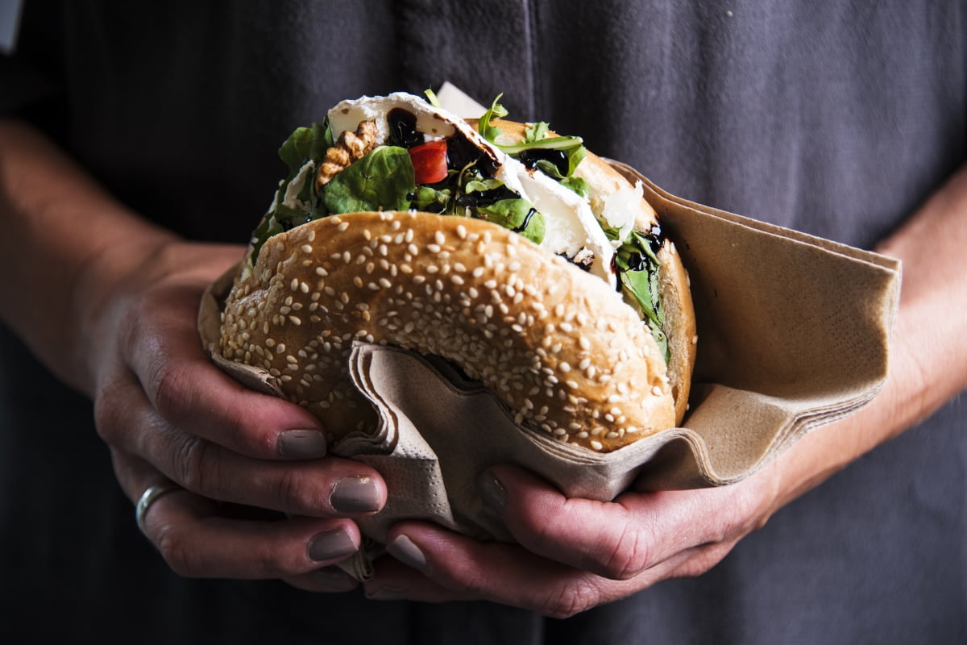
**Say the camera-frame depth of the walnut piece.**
about 0.252 meters

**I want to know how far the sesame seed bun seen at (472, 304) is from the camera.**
about 0.233 meters

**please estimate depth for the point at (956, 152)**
about 0.370 meters

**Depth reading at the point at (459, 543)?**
about 0.280 meters

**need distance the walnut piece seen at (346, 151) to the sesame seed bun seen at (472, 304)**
about 0.052 meters

